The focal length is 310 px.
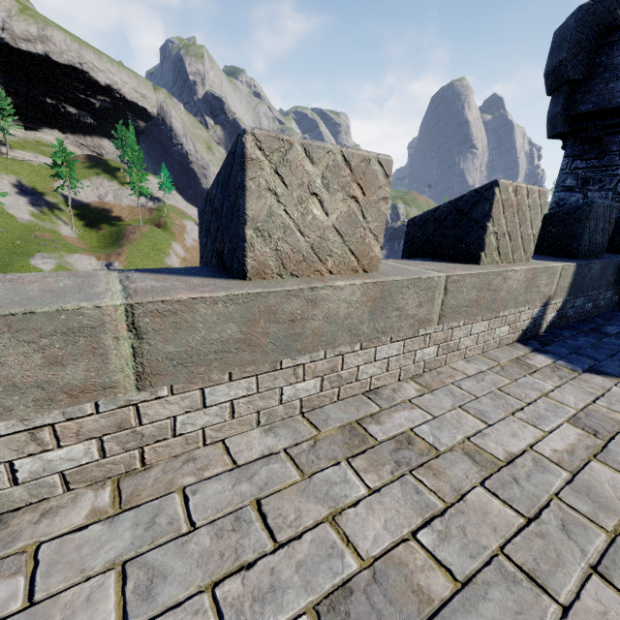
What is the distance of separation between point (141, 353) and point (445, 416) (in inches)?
91.2

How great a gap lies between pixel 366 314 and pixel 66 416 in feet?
6.70

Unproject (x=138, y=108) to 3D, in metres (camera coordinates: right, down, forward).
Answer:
(-38.45, -45.16, 69.31)

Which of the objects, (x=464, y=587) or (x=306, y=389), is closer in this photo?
(x=464, y=587)

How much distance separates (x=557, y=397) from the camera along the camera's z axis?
117 inches

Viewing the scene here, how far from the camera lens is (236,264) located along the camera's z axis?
7.41 ft

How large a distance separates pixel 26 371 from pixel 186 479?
1010mm

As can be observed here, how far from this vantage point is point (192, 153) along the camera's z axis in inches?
2906

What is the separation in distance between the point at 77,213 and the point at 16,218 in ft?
33.7

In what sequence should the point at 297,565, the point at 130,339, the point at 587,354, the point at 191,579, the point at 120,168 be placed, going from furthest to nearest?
the point at 120,168 > the point at 587,354 > the point at 130,339 > the point at 297,565 > the point at 191,579

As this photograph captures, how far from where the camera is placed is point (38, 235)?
45.6m

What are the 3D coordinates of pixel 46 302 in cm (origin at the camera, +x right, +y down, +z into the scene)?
(-128, -4, 151)

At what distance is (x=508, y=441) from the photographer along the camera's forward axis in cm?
233

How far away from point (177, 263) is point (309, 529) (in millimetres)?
58723

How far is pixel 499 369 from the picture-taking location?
3504 mm

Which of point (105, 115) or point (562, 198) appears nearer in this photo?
point (562, 198)

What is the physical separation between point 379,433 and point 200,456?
127 centimetres

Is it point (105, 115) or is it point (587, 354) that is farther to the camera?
point (105, 115)

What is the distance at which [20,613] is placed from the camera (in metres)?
1.20

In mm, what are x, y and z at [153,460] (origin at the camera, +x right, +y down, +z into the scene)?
(-975, 939, 1933)

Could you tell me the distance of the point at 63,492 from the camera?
1.70m

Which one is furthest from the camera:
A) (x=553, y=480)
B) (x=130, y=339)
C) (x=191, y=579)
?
(x=553, y=480)

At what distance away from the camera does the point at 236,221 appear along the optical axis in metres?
2.16
